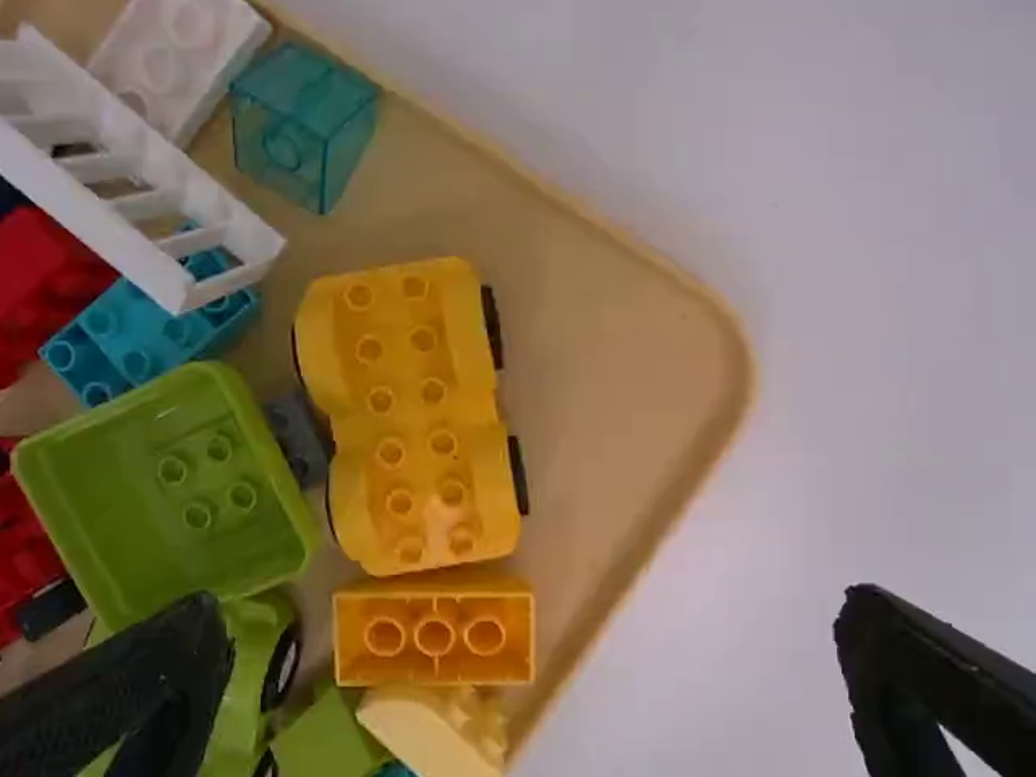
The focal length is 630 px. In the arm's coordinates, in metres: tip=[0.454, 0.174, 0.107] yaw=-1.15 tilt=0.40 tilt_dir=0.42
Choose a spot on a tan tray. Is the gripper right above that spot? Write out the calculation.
Tan tray: at (737, 347)
Spot straight below the gripper: (533, 472)
Offset right in the picture: about 0.070 m
Offset up in the picture: about 0.044 m
Picture right, in the arm's axes = (cos(yaw), sin(yaw)) = (cos(-1.15), sin(-1.15)) = (0.408, -0.913)
Picture up, in the arm's axes = (-sin(yaw), cos(yaw)) = (0.913, 0.408)
Move = offset right * picture right + offset up * picture up = 0.070 * (0.408, -0.913) + 0.044 * (0.913, 0.408) = (0.069, -0.046) m
New position = tip + move = (0.454, 0.174) + (0.069, -0.046) = (0.523, 0.128) m
Distance to move = sqrt(0.069^2 + (-0.046)^2) = 0.083 m
Lined up (within 0.02 m)? 0.083 >= 0.02, so no
